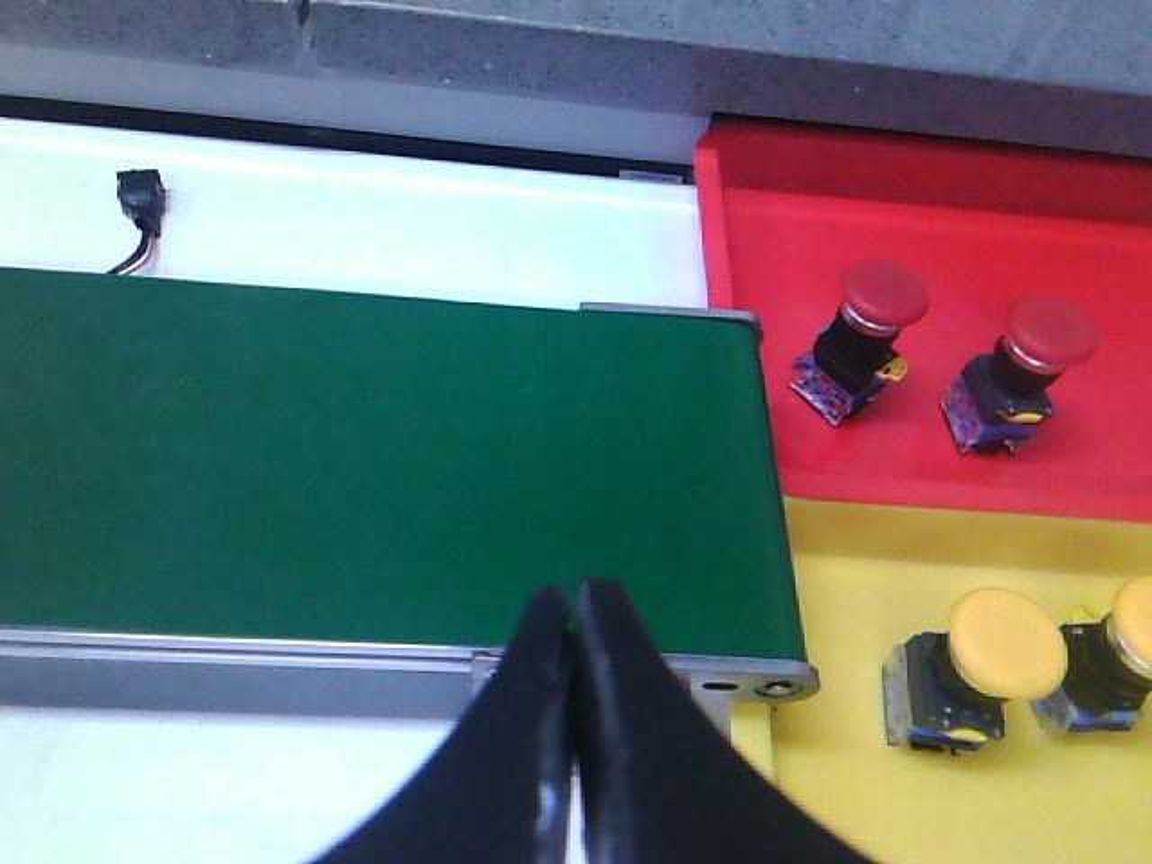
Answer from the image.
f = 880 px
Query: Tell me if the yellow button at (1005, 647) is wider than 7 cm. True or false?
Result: False.
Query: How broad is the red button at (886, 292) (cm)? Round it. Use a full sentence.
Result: A grasp on the red button at (886, 292) requires a jaw opening of about 3 cm.
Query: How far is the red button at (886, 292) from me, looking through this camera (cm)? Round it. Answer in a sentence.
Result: The distance from the camera to the red button at (886, 292) comes out to 38 cm.
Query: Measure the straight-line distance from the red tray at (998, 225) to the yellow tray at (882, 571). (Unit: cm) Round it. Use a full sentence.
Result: The red tray at (998, 225) and the yellow tray at (882, 571) sit about 26 cm from each other.
